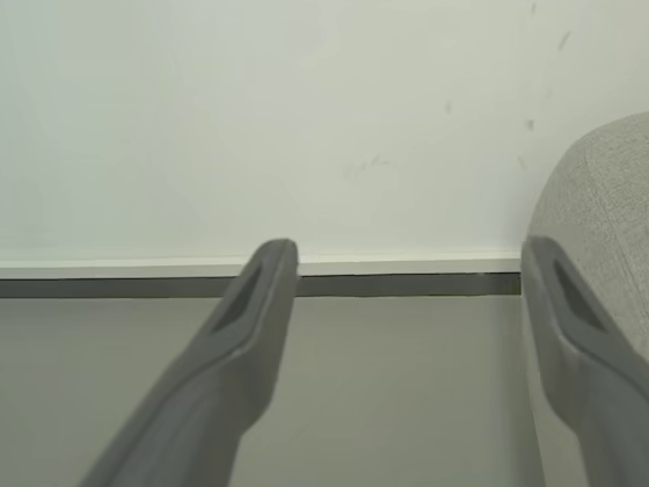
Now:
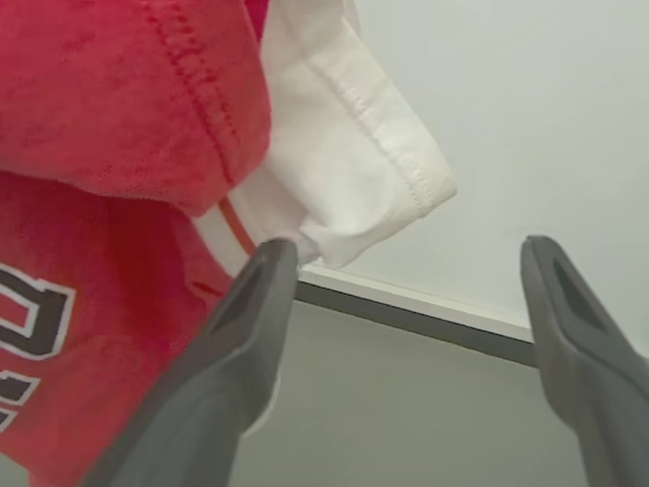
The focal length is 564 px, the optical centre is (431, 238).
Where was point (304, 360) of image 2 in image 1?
[176, 350]
